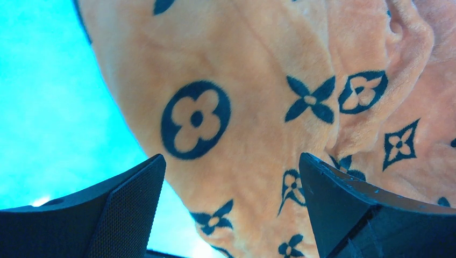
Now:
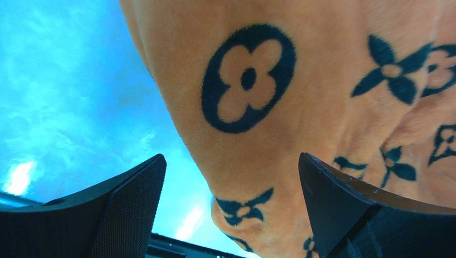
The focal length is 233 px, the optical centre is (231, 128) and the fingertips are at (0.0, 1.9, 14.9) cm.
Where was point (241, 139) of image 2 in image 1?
[198, 163]
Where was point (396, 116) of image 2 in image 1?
[322, 133]
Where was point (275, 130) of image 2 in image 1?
[226, 154]
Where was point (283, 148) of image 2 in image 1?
[236, 167]
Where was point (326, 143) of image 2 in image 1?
[273, 159]
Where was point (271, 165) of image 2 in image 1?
[228, 181]
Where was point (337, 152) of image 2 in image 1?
[288, 166]
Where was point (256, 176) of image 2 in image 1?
[216, 190]
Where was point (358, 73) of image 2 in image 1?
[285, 104]
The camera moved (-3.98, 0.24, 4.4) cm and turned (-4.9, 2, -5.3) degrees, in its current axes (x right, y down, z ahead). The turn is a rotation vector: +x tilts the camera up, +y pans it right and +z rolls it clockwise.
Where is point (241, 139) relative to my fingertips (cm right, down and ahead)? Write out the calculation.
Same point in image 1: (198, 163)
Lens distortion: small
With the camera's turn undone = (198, 163) rotated by (4.9, -2, 5.3) degrees = (188, 139)
Disparity in x = 188 − 241 = -53 px
Pixels from centre = 188 − 231 = -43 px
Depth = (focal length × move right − pixels from centre × move ahead) ÷ disparity = (233 × (-3.98) − (-43) × 4.4) ÷ (-53) = (-927.34 − (-189.2)) ÷ (-53) = -738.14 ÷ (-53) = 13.9 cm
Right of the camera = (x − centre x) × depth ÷ focal length = (241 − 231) × 13.9 ÷ 233 = 0.6 cm
Down from the camera = (y − centre y) × depth ÷ focal length = (139 − 128) × 13.9 ÷ 233 = 0.7 cm
From the fingertips = (right, down, depth) − fingertips = (0.6, 0.7, 13.9) − (0.0, 1.9, 14.9) = (0.6, -1.2, -1.0) cm
Between the fingers? maybe
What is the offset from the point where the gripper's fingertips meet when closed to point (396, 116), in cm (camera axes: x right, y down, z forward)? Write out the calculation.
Same point in image 1: (322, 133)
Lens distortion: small
With the camera's turn undone = (322, 133) rotated by (4.9, -2, 5.3) degrees = (313, 121)
Disparity in x = 313 − 396 = -83 px
Pixels from centre = 313 − 231 = 82 px
Depth = (focal length × move right − pixels from centre × move ahead) ÷ disparity = (233 × (-3.98) − 82 × 4.4) ÷ (-83) = (-927.34 − 360.8) ÷ (-83) = -1288.14 ÷ (-83) = 15.5 cm
Right of the camera ≈ 11.1 cm
Down from the camera ≈ -0.9 cm
From the fingertips = (right, down, depth) − fingertips = (11.1, -0.9, 15.5) − (0.0, 1.9, 14.9) = (11.1, -2.8, 0.6) cm
Between the fingers? no
